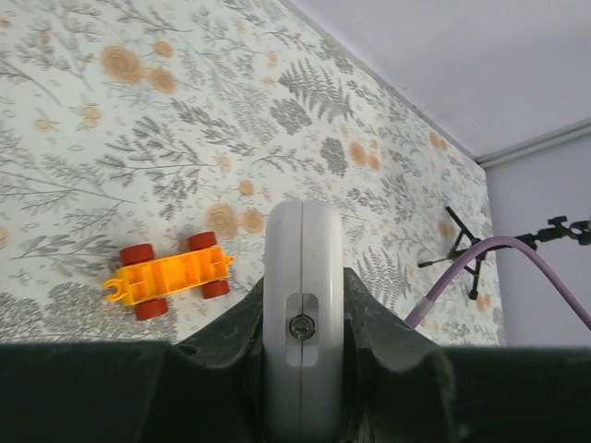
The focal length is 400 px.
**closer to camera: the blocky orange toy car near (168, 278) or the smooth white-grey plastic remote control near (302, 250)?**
the smooth white-grey plastic remote control

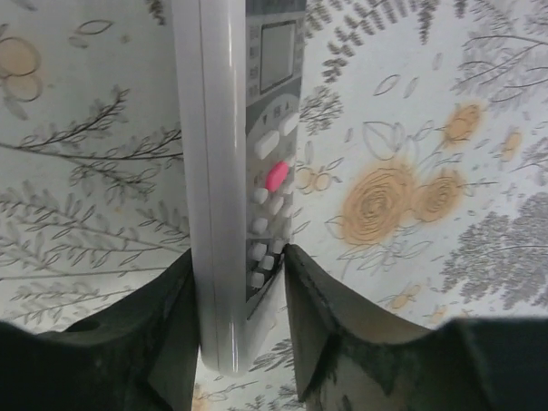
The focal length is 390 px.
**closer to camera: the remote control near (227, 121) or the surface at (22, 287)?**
the remote control near (227, 121)

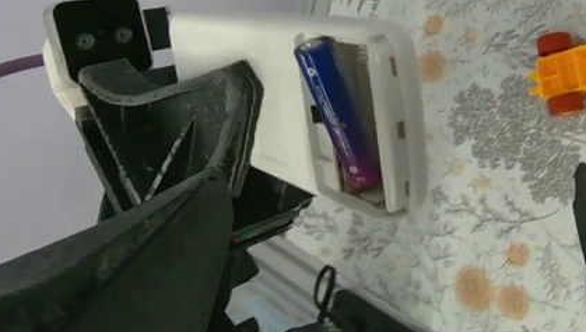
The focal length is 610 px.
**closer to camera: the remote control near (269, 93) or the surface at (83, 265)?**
the surface at (83, 265)

